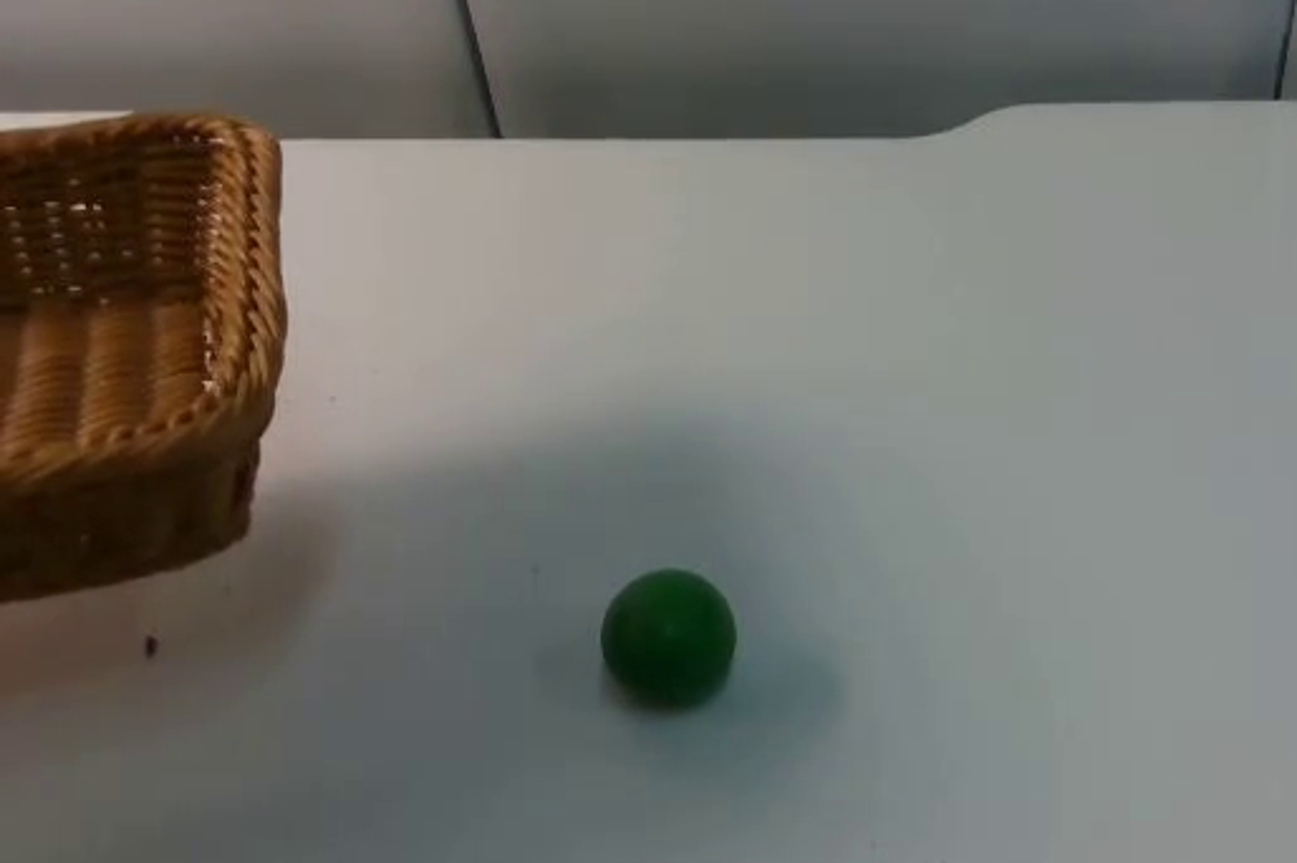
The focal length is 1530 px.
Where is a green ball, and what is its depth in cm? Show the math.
Position in the image: (669, 622)
Endpoints: (601, 637), (735, 637)
Apparent size = 735 - 601 = 134 px
True size ≈ 4.3 cm
Distance = focal length × true size / apparent size = 1530 × 4.3 / 134 = 49.1 cm
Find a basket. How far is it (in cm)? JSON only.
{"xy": [142, 301], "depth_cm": 56.7}
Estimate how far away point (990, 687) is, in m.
0.51
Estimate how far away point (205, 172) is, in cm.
53.7
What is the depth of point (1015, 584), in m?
0.54
